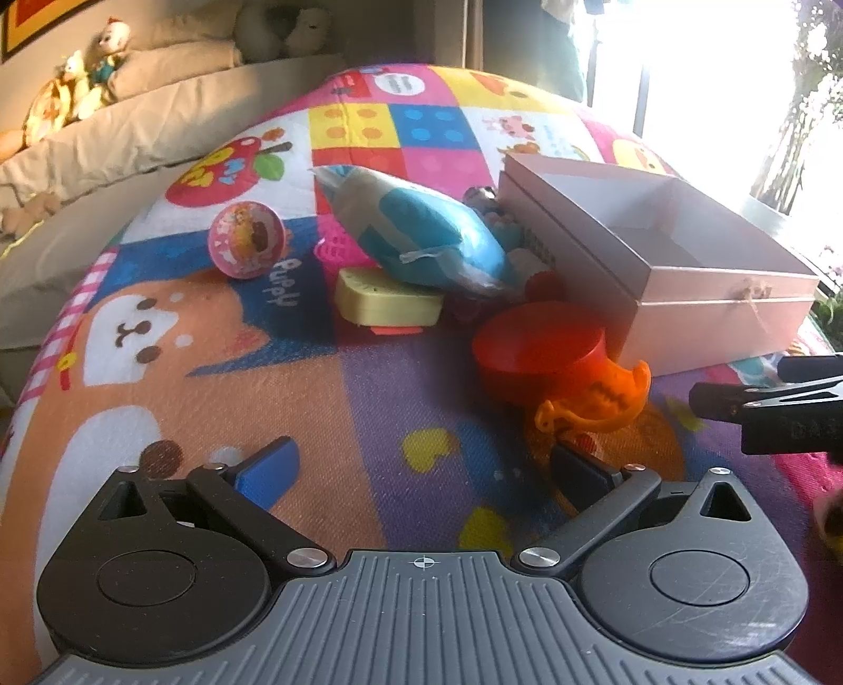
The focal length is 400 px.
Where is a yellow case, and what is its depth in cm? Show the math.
Position in the image: (388, 303)
Endpoints: (336, 283), (433, 325)
Size in the image = √((433 - 336)² + (325 - 283)²) = 106 px
Actual size ≈ 5.5 cm
Distance from the camera = focal length × actual size / size in the image = 400 × 5.5 / 106 = 20.8 cm
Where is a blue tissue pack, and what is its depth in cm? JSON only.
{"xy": [422, 237], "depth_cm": 17.9}
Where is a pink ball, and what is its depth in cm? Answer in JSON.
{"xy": [246, 245], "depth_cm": 24.7}
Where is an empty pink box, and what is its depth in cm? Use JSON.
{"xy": [701, 311], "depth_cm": 16.1}
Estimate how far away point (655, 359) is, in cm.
17.8
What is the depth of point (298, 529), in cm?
12.7
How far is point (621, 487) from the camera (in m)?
0.082
